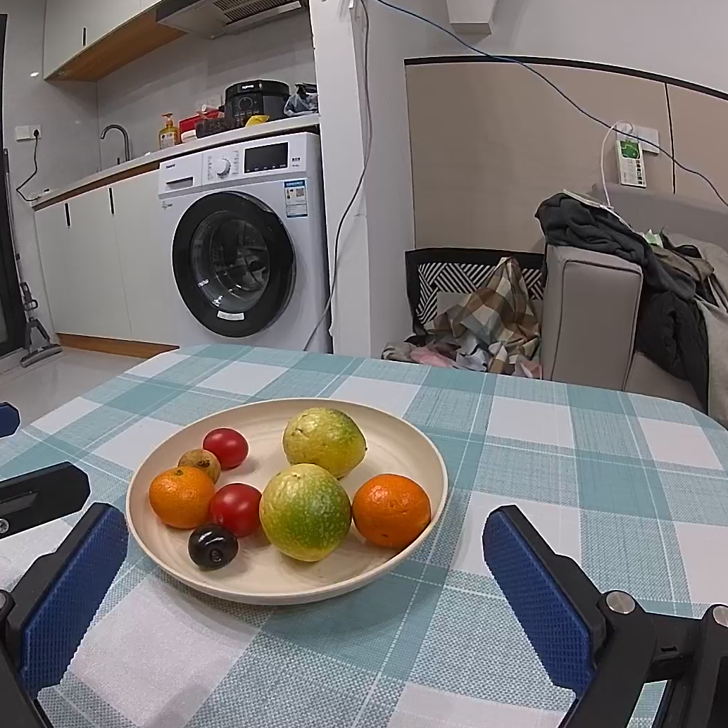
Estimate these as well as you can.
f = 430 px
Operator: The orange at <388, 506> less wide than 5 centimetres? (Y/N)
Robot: Y
